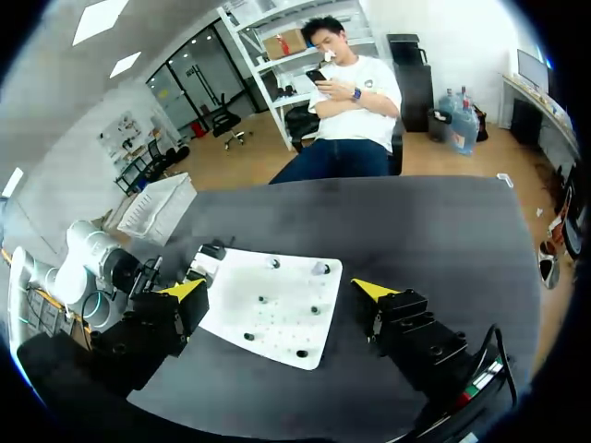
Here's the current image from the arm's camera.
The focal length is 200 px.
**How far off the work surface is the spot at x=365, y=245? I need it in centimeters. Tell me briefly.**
The spot at x=365, y=245 is 0.0cm above the work surface.

